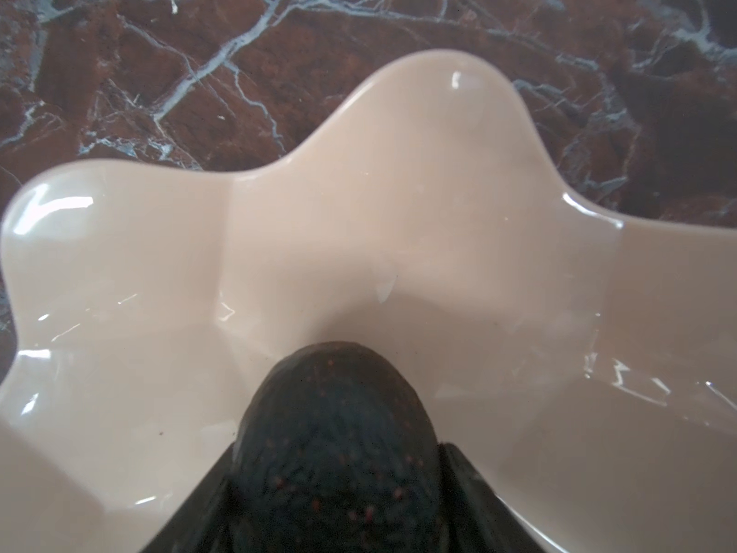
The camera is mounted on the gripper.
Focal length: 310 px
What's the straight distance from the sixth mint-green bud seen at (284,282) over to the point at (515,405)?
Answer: I can't answer that: there isn't a sixth mint-green bud in the photo.
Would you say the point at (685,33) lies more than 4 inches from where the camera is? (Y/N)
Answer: Y.
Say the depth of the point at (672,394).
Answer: Maybe 3.7 inches.
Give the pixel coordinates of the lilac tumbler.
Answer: I can't find the lilac tumbler in this picture.
